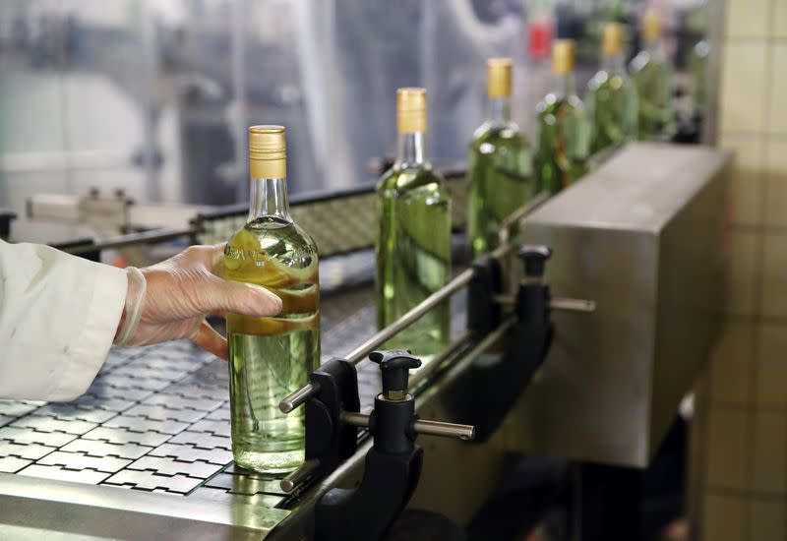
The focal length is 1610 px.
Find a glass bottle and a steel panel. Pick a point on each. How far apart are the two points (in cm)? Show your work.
Glass bottle: at (283, 332), depth ≈ 139.7 cm
Steel panel: at (636, 300), depth ≈ 195.1 cm
Gap in the image plane ≈ 39.1 cm
Depth gap = 195.1 − 139.7 = 55.4 cm
Total distance = √(gap in the image plane² + depth gap²) = √(39.1² + 55.4²) = 67.8 cm
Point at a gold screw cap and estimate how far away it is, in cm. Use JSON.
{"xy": [268, 151], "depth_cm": 136.8}
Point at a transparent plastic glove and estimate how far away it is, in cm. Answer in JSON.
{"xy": [188, 301], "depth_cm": 137.8}
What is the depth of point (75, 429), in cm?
151.9
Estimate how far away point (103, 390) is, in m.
1.65
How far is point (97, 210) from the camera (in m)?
2.13
